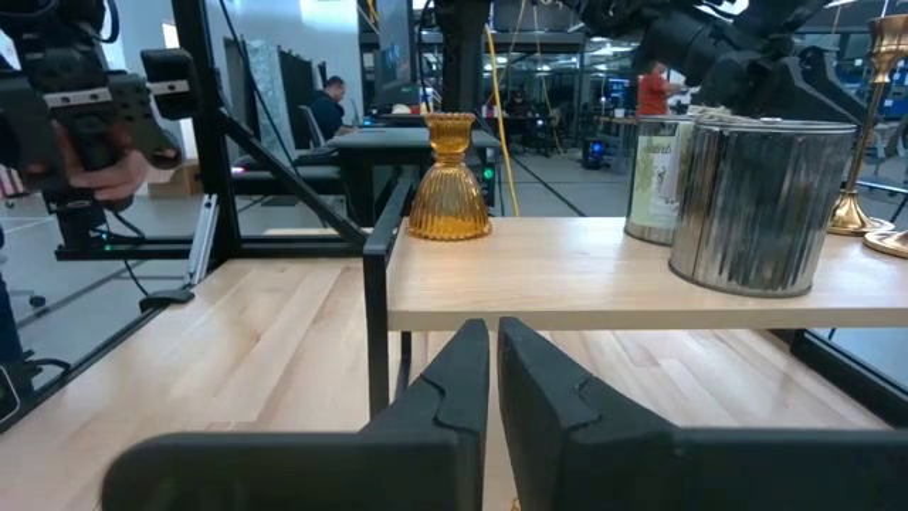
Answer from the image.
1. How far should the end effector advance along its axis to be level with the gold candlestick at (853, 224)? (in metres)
0.263 metres
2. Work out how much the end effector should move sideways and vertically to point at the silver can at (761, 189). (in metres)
right: 0.152 metres; up: 0.005 metres
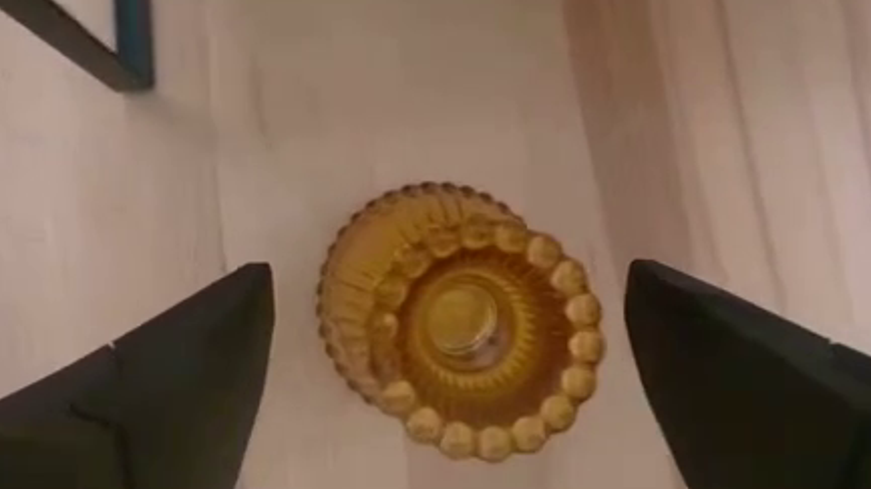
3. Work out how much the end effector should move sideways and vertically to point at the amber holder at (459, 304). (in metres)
right: 0.000 metres; down: 0.001 metres
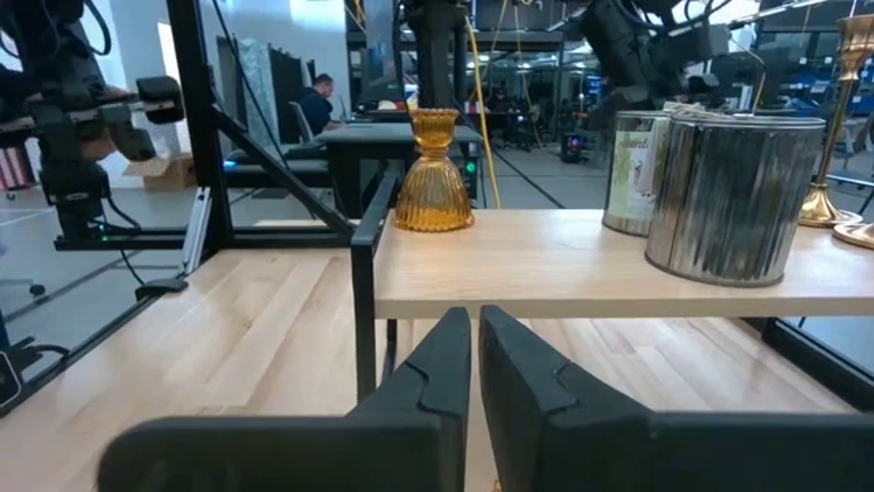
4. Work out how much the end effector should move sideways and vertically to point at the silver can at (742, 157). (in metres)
right: 0.154 metres; up: 0.018 metres
